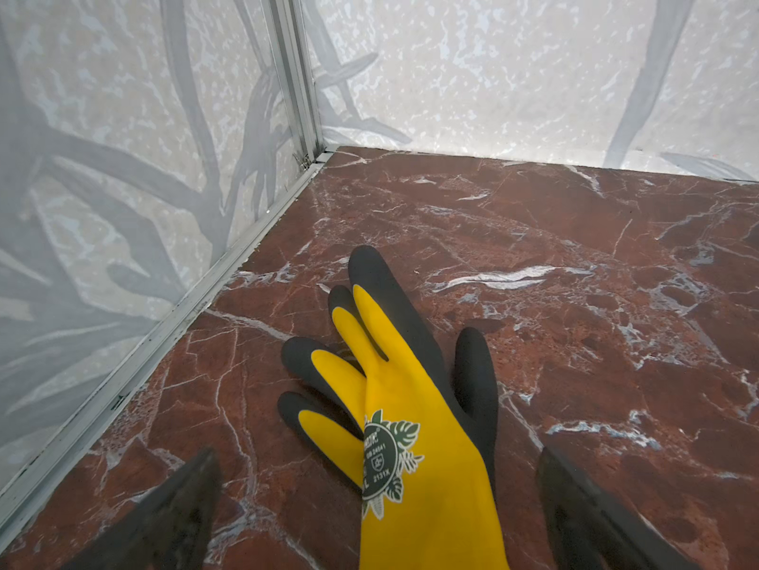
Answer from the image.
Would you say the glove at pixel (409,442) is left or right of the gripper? right
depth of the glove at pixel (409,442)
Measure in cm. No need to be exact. 14 centimetres
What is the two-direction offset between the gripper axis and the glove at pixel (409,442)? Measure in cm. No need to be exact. right: 1 centimetre and down: 3 centimetres
